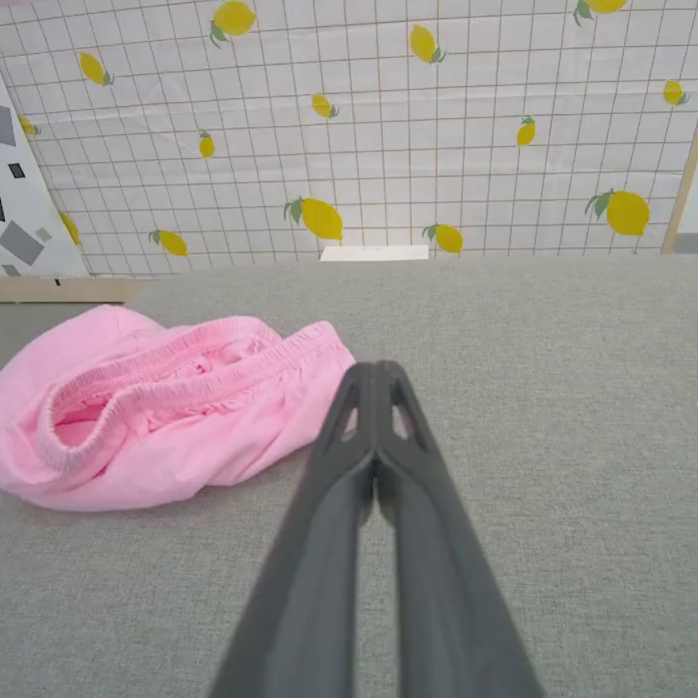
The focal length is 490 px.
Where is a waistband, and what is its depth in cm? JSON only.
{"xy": [276, 351], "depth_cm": 31.0}
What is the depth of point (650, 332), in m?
0.36
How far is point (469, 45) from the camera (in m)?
0.80
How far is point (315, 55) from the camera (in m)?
0.84
